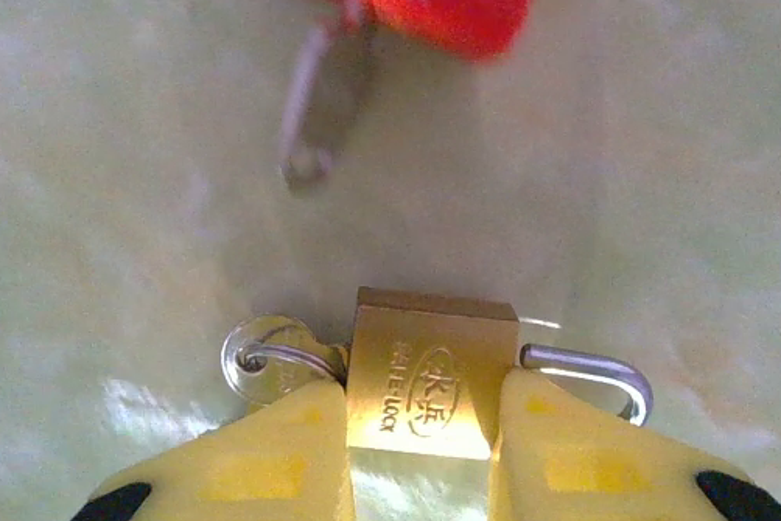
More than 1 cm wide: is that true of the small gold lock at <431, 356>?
yes

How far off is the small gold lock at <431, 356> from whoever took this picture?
87 mm

